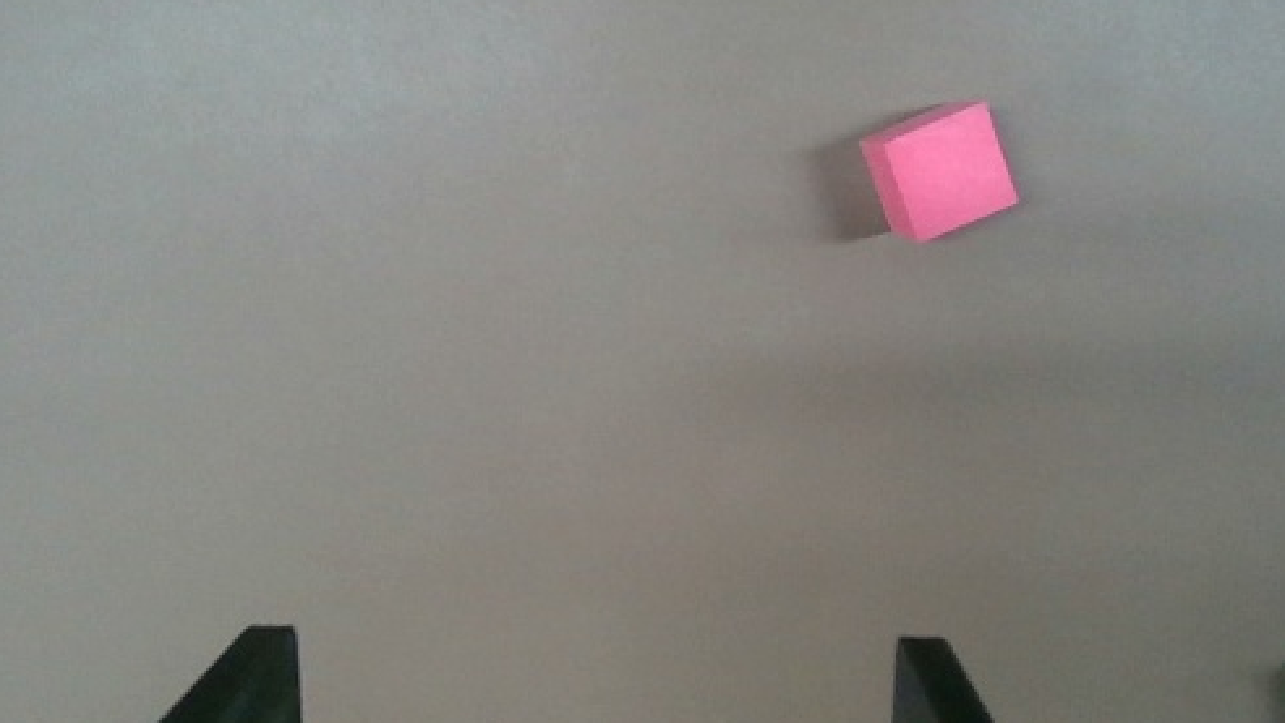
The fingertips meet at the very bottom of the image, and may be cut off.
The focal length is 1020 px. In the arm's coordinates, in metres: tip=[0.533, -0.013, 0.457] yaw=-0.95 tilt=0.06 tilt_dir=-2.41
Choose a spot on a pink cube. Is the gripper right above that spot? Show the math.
Pink cube: pixel (941, 173)
Going straight down, the gripper lands at: (639, 301)
Error right in the image ≈ 0.167 m
Error up in the image ≈ 0.075 m
Image right, in the arm's axes = (cos(yaw), sin(yaw)) = (cos(-0.95), sin(-0.95)) = (0.582, -0.813)
Image up, in the arm's axes = (-sin(yaw), cos(yaw)) = (0.813, 0.582)
Move = error right · image right + error up · image up = 0.167 · (0.582, -0.813) + 0.075 · (0.813, 0.582) = (0.158, -0.092) m
Target = tip + move = (0.533, -0.013) + (0.158, -0.092) = (0.691, -0.105) m
Distance to move = √(0.158² + (-0.092)²) = 0.183 m
Lined up (within 0.02 m)? 0.183 ≥ 0.02, so no
